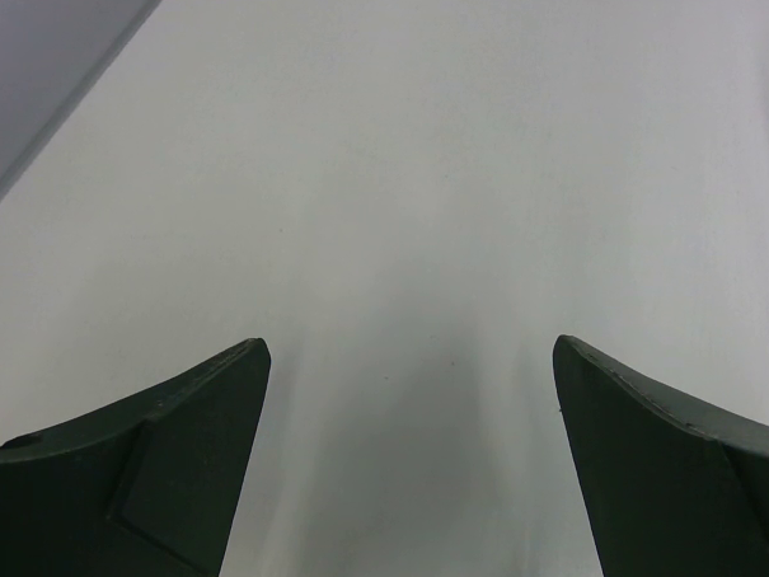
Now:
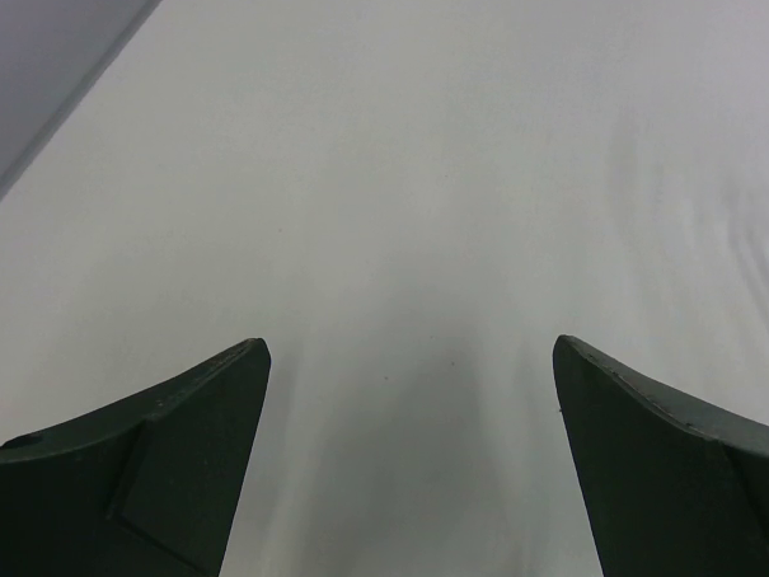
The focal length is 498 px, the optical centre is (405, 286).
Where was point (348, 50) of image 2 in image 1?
[348, 49]
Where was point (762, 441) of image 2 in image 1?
on the gripper
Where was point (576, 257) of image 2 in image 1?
[576, 256]
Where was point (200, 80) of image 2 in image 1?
[199, 80]
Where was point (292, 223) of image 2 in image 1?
[292, 223]
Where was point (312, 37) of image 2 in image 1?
[311, 36]
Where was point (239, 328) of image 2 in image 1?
[239, 329]
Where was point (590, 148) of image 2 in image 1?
[590, 146]
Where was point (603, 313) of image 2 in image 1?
[603, 312]
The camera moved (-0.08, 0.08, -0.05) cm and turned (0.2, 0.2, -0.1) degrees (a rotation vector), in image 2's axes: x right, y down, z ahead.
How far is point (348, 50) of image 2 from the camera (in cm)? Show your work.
In image 1: (348, 49)
Lens distortion: small
Corrected for the turn = (348, 49) rotated by (-0.2, -0.2, 0.1) degrees = (347, 51)
Shift in x = 347 − 348 = -1 px, too small to triangulate
Depth by eye ≈ 28.0 cm
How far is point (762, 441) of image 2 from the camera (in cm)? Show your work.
In image 1: it moves with the camera, so can't triangulate
Depth by eye ≈ 7.1 cm
